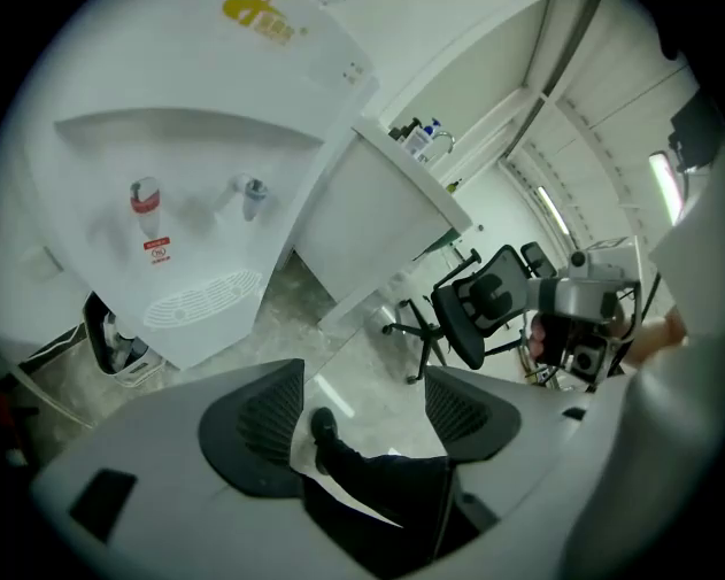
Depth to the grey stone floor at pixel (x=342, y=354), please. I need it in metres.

0.895

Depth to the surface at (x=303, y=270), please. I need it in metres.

1.021

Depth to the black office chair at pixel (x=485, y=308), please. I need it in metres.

1.160

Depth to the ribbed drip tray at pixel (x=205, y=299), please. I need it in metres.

0.254

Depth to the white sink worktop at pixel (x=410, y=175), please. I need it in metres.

0.422

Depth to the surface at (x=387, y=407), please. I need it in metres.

0.869

